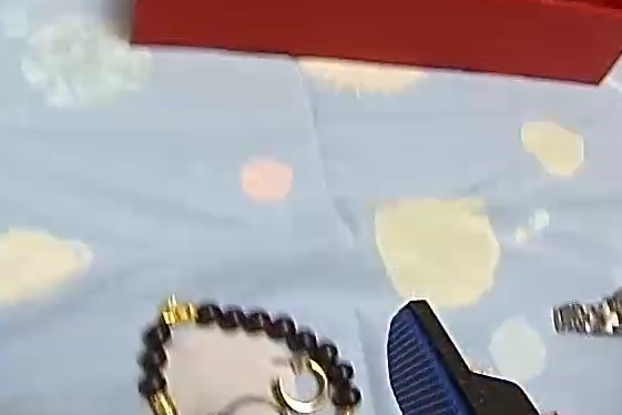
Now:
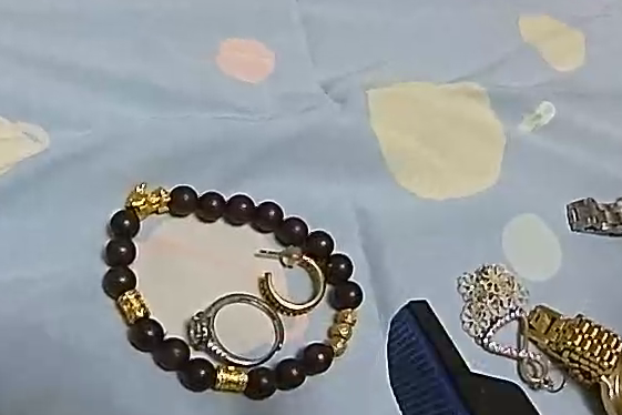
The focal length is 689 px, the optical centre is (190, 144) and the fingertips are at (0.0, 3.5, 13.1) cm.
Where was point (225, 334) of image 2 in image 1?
out of view
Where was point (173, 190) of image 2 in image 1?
[200, 304]
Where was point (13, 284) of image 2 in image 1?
[63, 384]
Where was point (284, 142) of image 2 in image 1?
[298, 260]
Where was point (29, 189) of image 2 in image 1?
[75, 302]
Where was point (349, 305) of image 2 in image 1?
[349, 405]
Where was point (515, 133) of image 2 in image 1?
[509, 244]
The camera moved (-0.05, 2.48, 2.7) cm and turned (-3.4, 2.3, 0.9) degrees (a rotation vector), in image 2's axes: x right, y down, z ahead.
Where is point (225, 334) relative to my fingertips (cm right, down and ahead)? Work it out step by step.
In image 1: out of view, so can't triangulate
Estimated depth: about 16.7 cm
Right of the camera = (x - centre x) * depth / focal length = (225 - 190) * 16.7 / 689 = 0.8 cm
Down from the camera = (y - centre y) * depth / focal length = (334 - 144) * 16.7 / 689 = 4.6 cm
From the fingertips = (right, down, depth) - fingertips = (0.8, 4.6, 16.7) - (0.0, 3.5, 13.1) = (0.8, 1.1, 3.6) cm
Between the fingers? no
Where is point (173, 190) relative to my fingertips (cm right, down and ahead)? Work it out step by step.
In image 1: (200, 304)
Lens distortion: small
With the camera's turn undone = (200, 304) rotated by (3.4, -2.3, -0.9) degrees = (175, 262)
Parallax in y = 262 - 190 = 72 px
Pixels from centre = 262 - 144 = 118 px
Depth = (focal length * move down - pixels from centre * move ahead) / parallax = (689 * 2.48 - 118 * 2.7) / 72 = (1708.72 - 318.6) / 72 = 1390.12 / 72 = 19.3 cm
Right of the camera = (x - centre x) * depth / focal length = (173 - 190) * 19.3 / 689 = -0.5 cm
Down from the camera = (y - centre y) * depth / focal length = (190 - 144) * 19.3 / 689 = 1.3 cm
From the fingertips = (right, down, depth) - fingertips = (-0.5, 1.3, 19.3) - (0.0, 3.5, 13.1) = (-0.5, -2.2, 6.2) cm
Between the fingers? no
